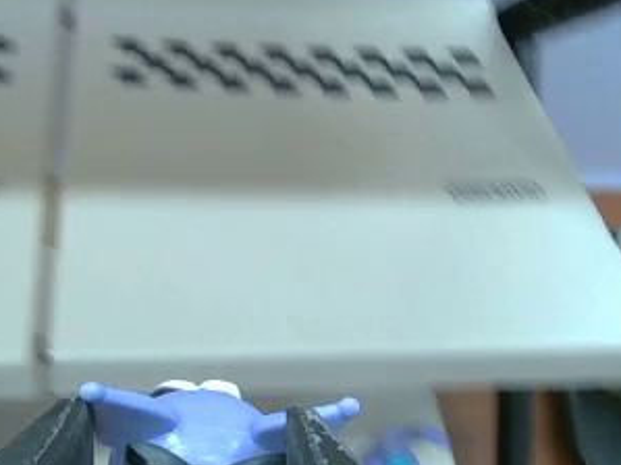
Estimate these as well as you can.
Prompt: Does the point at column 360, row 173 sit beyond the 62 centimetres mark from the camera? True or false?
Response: False.

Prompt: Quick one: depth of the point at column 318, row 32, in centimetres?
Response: Approx. 43.1 centimetres.

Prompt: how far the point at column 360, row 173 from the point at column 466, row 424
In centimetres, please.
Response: Approx. 25.5 centimetres.

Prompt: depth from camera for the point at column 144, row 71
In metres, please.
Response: Approx. 0.386 metres.

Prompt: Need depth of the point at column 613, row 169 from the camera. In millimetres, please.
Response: Approx. 732 millimetres.

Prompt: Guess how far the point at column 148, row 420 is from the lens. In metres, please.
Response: Approx. 0.143 metres.

